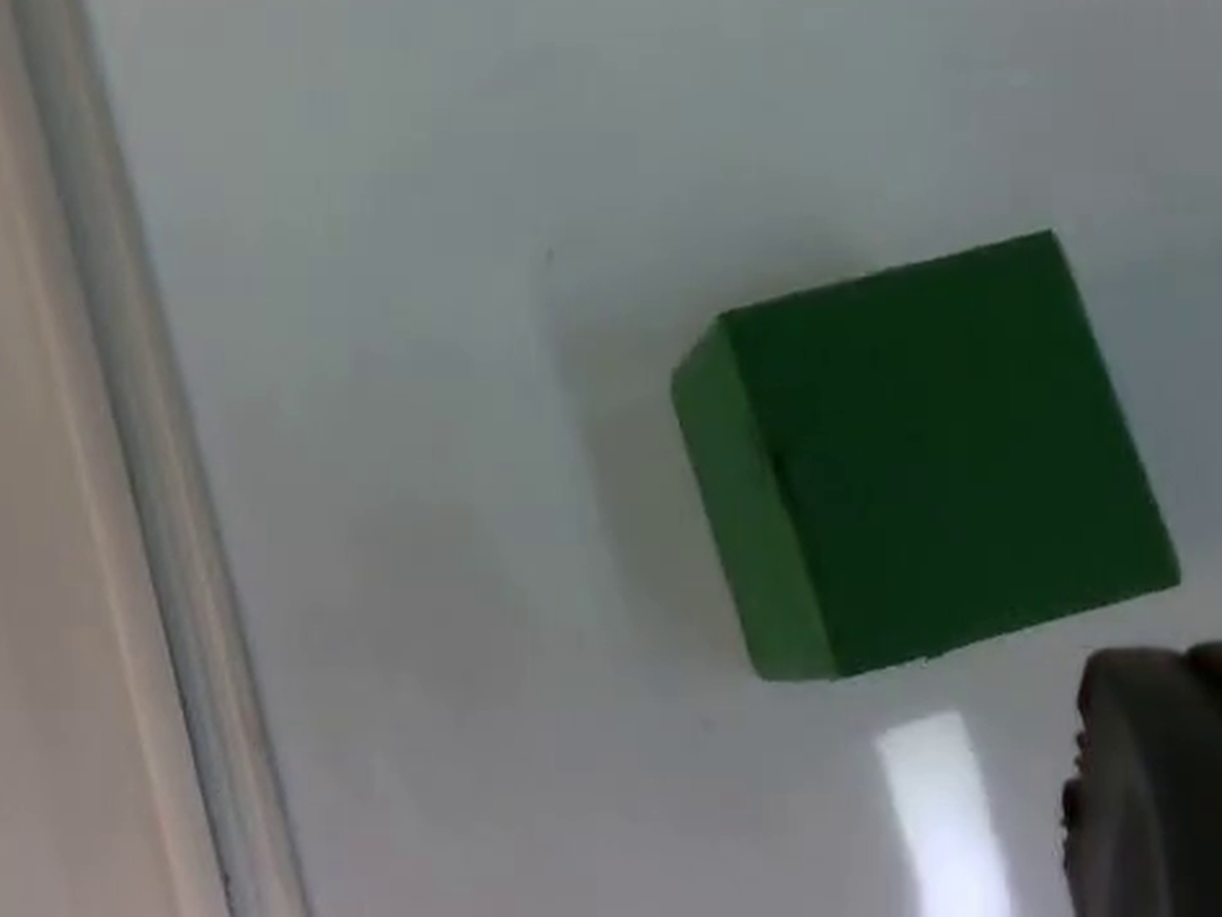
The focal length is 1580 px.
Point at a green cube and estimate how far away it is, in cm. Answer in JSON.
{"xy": [923, 448], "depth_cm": 21.0}
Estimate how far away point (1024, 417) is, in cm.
21.2
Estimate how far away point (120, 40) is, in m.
0.267
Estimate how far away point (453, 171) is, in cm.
26.6
